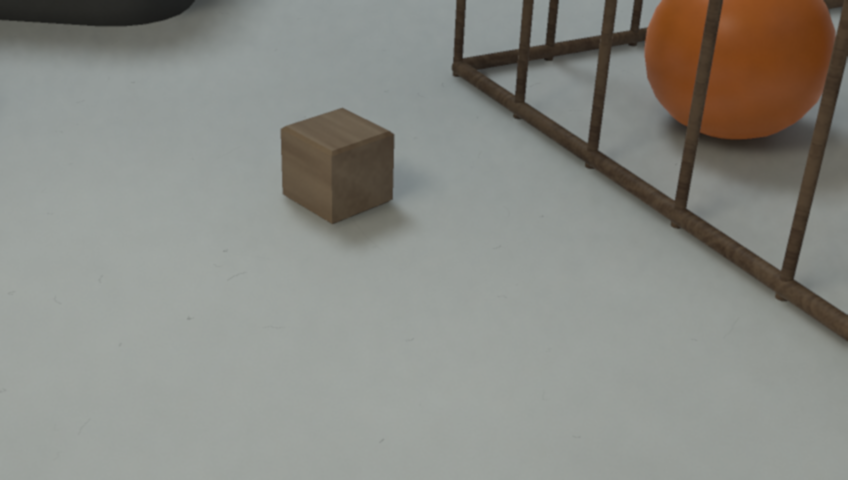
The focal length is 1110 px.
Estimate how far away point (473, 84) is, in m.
0.46
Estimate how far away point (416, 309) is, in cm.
31.7
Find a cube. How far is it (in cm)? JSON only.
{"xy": [337, 164], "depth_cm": 34.7}
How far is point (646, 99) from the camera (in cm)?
45.8
